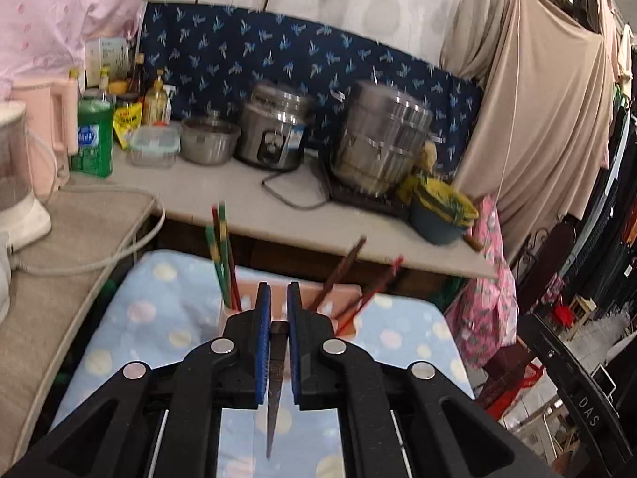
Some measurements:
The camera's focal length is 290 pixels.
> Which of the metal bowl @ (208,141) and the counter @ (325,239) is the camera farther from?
The metal bowl
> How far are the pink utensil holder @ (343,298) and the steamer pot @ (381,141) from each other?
52.4 cm
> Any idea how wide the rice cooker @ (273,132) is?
21.5 cm
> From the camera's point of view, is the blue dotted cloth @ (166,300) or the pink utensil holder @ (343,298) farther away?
The blue dotted cloth
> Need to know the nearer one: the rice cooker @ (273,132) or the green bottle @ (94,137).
The green bottle
